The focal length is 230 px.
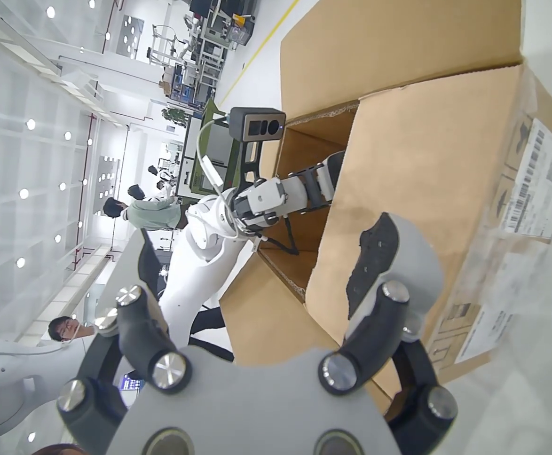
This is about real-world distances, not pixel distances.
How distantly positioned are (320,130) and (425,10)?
0.229 metres

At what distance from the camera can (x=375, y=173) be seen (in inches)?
7.44

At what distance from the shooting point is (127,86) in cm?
479.8

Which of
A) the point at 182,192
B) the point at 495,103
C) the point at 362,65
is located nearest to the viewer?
the point at 495,103

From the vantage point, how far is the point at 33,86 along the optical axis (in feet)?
11.999

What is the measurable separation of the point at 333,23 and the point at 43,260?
7077 mm

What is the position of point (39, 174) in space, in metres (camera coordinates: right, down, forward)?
(-5.126, -1.137, 4.237)

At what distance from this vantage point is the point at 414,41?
149 millimetres

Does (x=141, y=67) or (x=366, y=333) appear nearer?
(x=366, y=333)

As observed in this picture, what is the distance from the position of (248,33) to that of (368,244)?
4.896 metres

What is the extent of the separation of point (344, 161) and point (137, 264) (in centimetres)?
19.8

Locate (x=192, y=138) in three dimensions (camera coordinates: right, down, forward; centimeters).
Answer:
(-72.9, -75.8, 183.6)

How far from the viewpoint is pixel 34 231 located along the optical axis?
430.0 cm

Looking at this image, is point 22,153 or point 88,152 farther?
point 88,152

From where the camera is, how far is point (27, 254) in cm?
415.1

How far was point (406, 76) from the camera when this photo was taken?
0.163m

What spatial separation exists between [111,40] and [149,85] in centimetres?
174.3

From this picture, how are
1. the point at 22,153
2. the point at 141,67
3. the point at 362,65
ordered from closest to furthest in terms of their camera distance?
the point at 362,65 < the point at 22,153 < the point at 141,67

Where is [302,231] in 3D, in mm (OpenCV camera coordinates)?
(52, 9, 465)

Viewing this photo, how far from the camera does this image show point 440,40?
0.442ft

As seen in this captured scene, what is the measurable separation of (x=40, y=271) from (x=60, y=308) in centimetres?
97.0

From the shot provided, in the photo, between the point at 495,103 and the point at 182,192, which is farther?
the point at 182,192

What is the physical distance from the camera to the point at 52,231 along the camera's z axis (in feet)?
15.936
